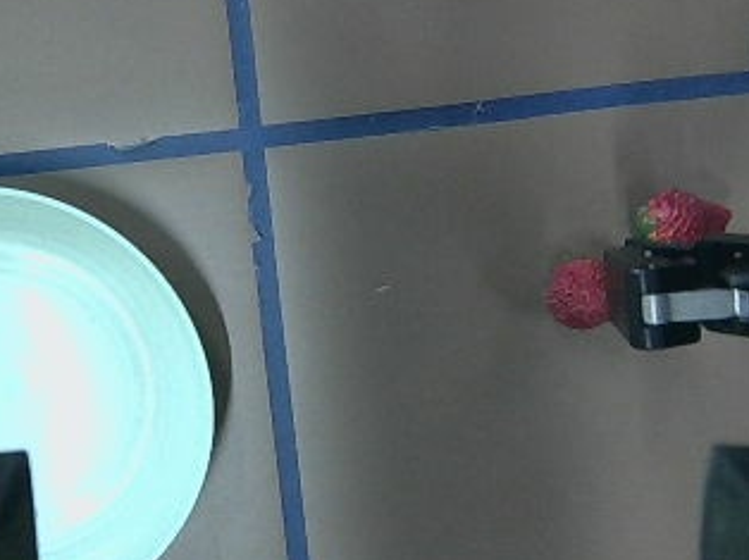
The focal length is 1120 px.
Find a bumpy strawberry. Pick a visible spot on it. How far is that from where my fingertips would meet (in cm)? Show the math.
Where the fingertips would meet: pixel (366, 478), depth ≈ 15.9 cm
Bumpy strawberry: pixel (678, 218), depth ≈ 47.0 cm
Forward = object depth − fingertip depth = 47.0 − 15.9 = 31.1 cm
Right of the fingertips ≈ 15.4 cm
Down from the fingertips ≈ -3.4 cm
Total distance = √(forward² + right² + down²) = √(31.1² + 15.4² + (-3.4)²) = 34.9 cm
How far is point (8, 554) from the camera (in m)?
0.131
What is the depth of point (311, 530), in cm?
51.3
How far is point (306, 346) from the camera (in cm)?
50.1
